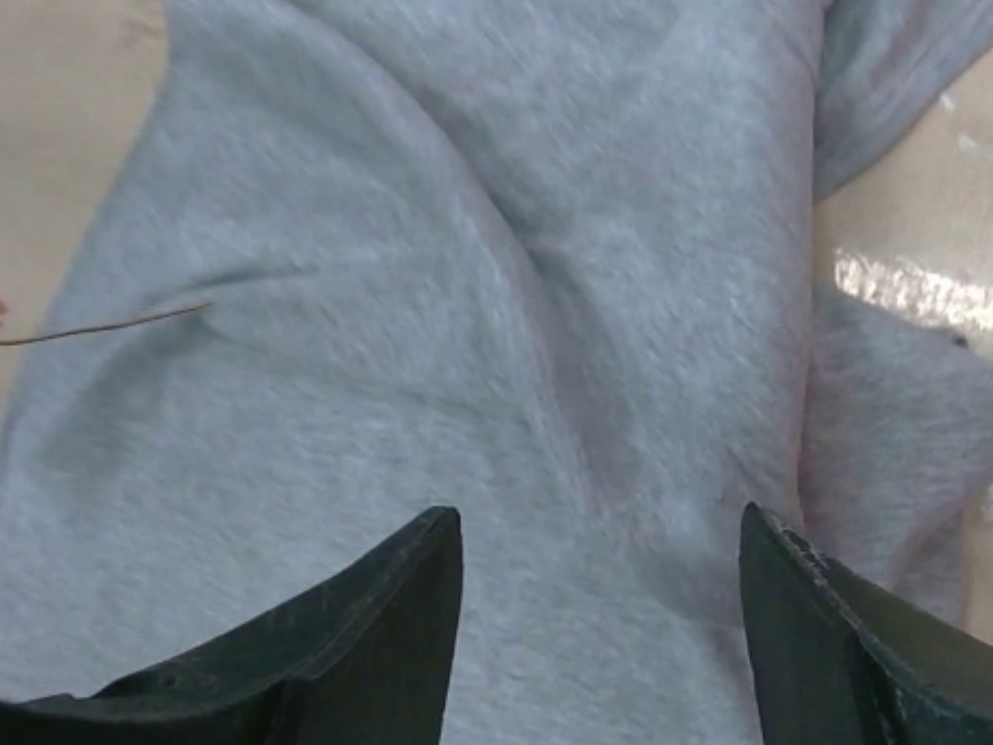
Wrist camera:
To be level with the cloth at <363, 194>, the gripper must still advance 15.6 cm.
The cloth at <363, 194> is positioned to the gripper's left.
